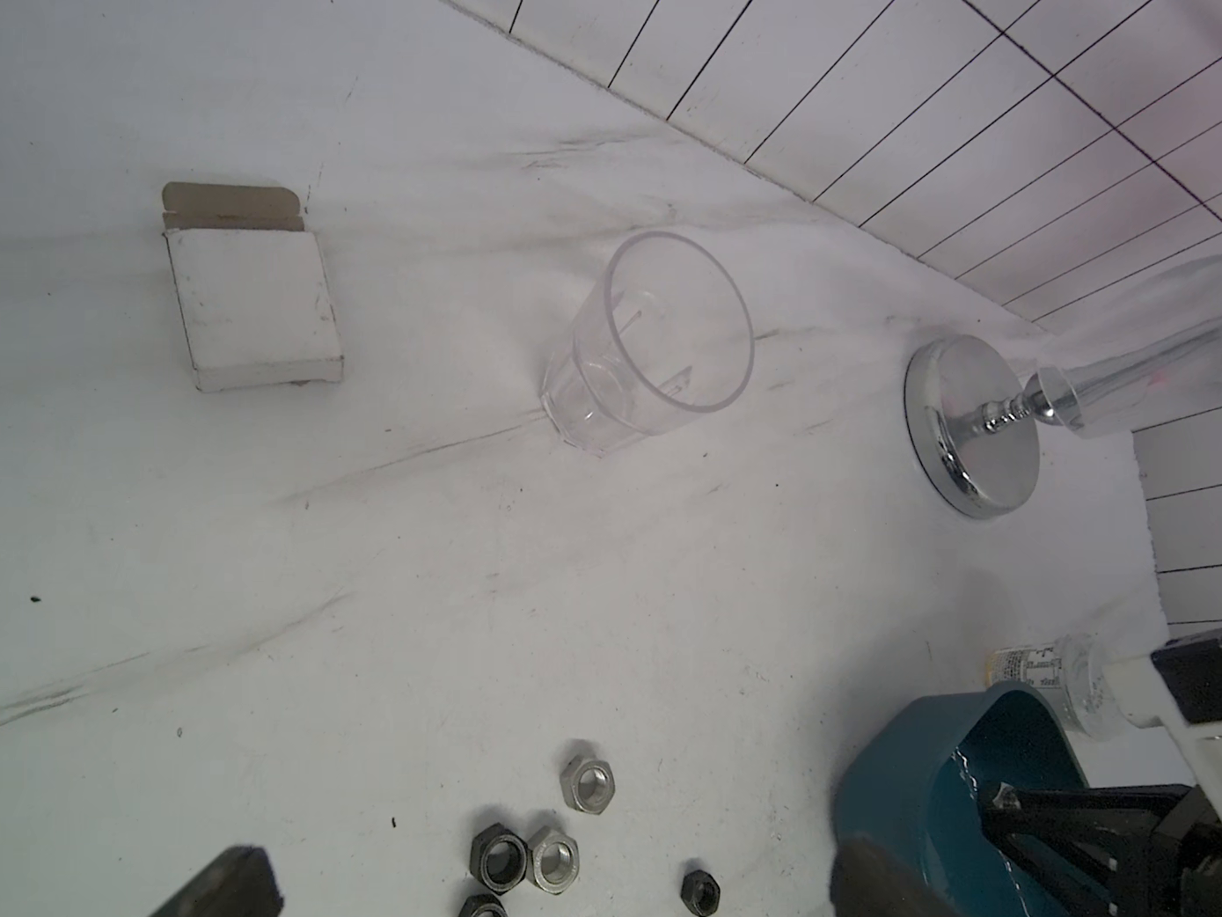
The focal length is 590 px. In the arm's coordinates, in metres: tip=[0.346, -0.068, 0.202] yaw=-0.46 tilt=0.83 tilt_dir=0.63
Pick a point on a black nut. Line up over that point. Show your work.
Black nut: pixel (702, 892)
Where the gripper would land: (338, 756)
Offset right in the picture: about 0.194 m
Offset up in the picture: about -0.074 m
Picture right, in the arm's axes = (cos(yaw), sin(yaw)) = (cos(-0.46), sin(-0.46)) = (0.896, -0.444)
Picture up, in the arm's axes = (-sin(yaw), cos(yaw)) = (0.444, 0.896)
Move = offset right * picture right + offset up * picture up = 0.194 * (0.896, -0.444) + (-0.074) * (0.444, 0.896) = (0.141, -0.152) m
New position = tip + move = (0.346, -0.068) + (0.141, -0.152) = (0.487, -0.220) m
Distance to move = sqrt(0.141^2 + (-0.152)^2) = 0.207 m
Lined up already (within 0.02 m)? 0.207 >= 0.02, so no
